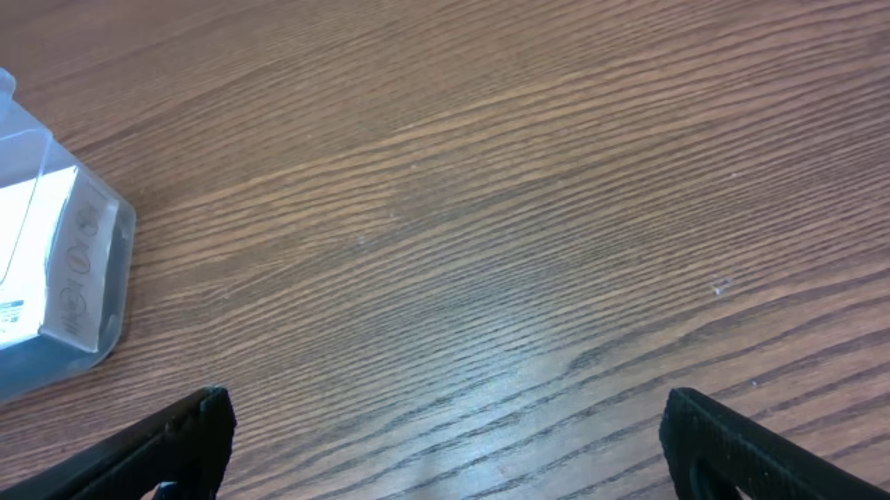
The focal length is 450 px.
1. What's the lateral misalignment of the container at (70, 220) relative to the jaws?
Left by 19.4 cm
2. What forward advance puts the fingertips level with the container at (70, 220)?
About 14.4 cm
